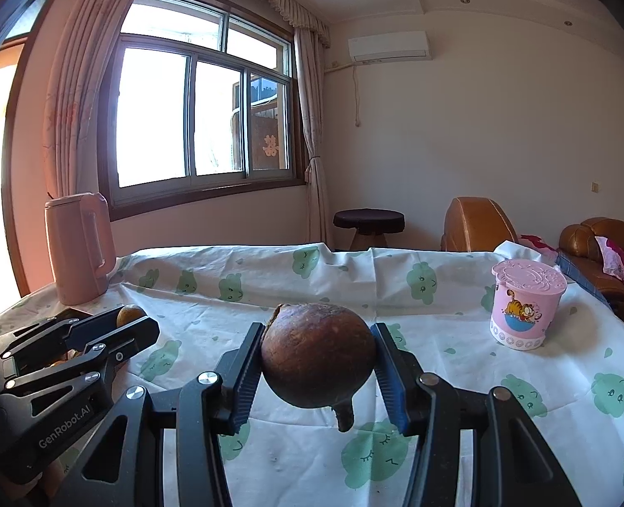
[request] Give me the direct distance from the lidded pink cup located at [527, 305] to the larger brown round fruit located at [318, 351]. Give it in inches.
[reply] That's roughly 9.9 inches.
[request] Give me the direct distance from the surface at [144, 105] to the surface at [232, 428]. Give it in inches.
[reply] That's roughly 63.8 inches.
[request] Give me the direct distance from the surface at [260, 462] to the surface at [322, 82]. Give it in inches.
[reply] That's roughly 107.9 inches.
[request] Give me the direct distance from the surface at [253, 463] to the surface at [167, 239]. Give it in inches.
[reply] That's roughly 54.4 inches.
[request] Looking at this photo, what's the depth of the larger brown round fruit located at [318, 351]? Give it in inches.
[reply] That's 3.4 inches.
[request] Quick one: the lidded pink cup located at [527, 305] or the surface at [260, 462], which is farther out from the camera?
[reply] I think the lidded pink cup located at [527, 305].
[request] what depth is the surface at [167, 239] at
Give it in inches.
[reply] Looks like 49.7 inches.
